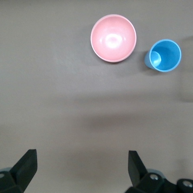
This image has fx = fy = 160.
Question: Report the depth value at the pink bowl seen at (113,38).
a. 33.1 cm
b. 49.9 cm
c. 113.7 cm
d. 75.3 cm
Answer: b

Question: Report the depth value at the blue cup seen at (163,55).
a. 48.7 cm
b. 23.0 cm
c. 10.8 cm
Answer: a

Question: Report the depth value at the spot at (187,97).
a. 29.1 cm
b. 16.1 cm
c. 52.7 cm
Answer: c

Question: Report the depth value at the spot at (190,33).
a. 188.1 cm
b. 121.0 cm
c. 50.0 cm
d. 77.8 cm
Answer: c

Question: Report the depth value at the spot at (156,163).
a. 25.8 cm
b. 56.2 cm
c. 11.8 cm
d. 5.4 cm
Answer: b

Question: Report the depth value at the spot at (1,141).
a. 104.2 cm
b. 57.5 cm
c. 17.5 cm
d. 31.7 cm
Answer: b

